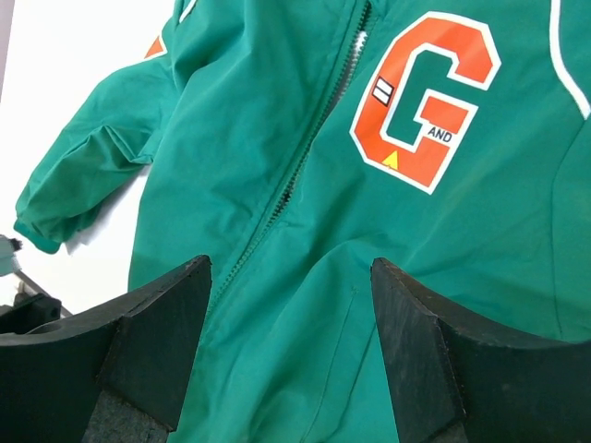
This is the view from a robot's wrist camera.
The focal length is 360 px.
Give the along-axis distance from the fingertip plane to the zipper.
about 172 mm
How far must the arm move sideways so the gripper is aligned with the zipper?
right by 41 mm
